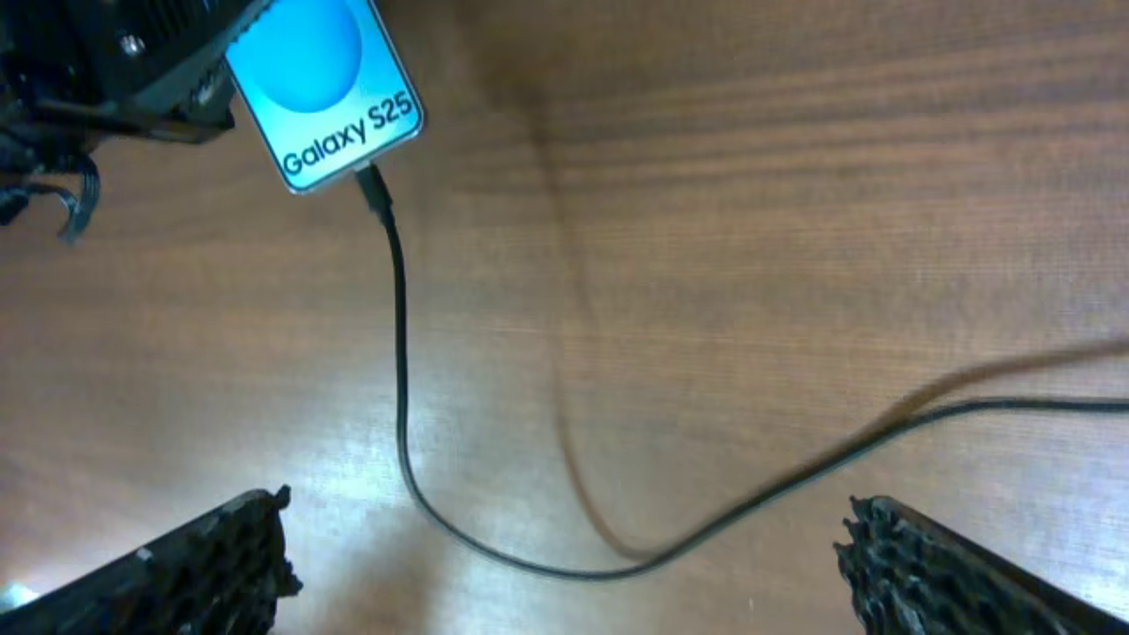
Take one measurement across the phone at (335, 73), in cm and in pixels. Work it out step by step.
True size ≈ 6.7 cm
Edges: (253, 114), (393, 46)
Apparent size = √((393 − 253)² + (114 − 46)²) = 156 px
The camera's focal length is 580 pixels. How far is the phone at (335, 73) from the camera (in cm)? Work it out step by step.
Depth = focal length × true size / apparent size = 580 × 6.7 / 156 = 24.9 cm
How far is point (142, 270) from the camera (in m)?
0.447
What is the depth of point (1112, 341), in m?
0.179
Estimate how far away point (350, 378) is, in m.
0.348
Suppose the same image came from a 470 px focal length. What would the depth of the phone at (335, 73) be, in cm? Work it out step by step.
Depth = focal length × true size / apparent size = 470 × 6.7 / 156 = 20.2 cm
